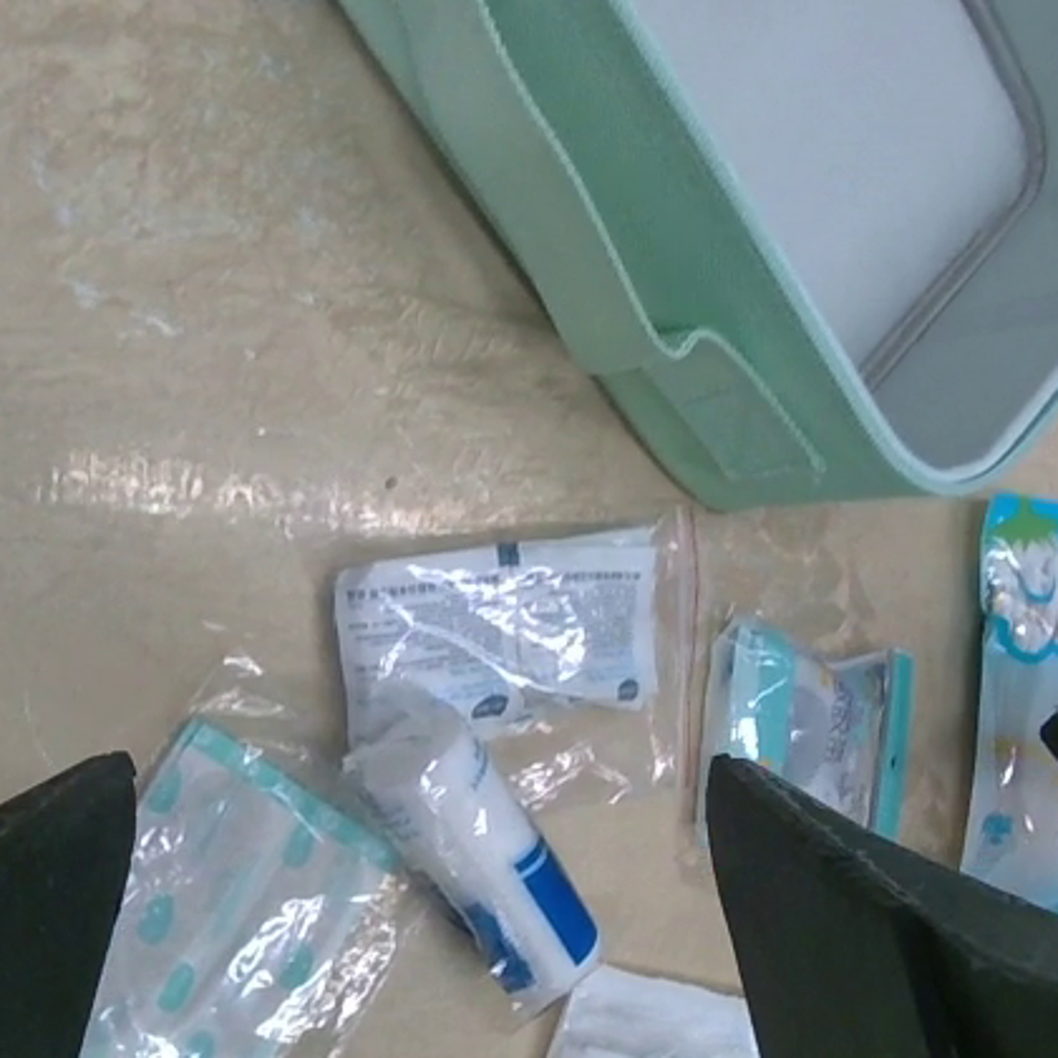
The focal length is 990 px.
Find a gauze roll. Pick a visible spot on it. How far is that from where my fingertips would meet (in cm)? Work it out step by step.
Where the fingertips would meet: at (417, 775), depth ≈ 14.8 cm
Gauze roll: at (437, 792), depth ≈ 23.2 cm
Ahead = object depth − fingertip depth = 23.2 − 14.8 = 8.4 cm
Right of the fingertips ≈ 0.0 cm
Down from the fingertips ≈ 1.8 cm
Straight-line distance = √(ahead² + right² + down²) = √(8.4² + 0.0² + 1.8²) = 8.6 cm
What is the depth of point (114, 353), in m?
0.232
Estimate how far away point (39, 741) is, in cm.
22.6
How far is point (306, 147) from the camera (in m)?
0.251
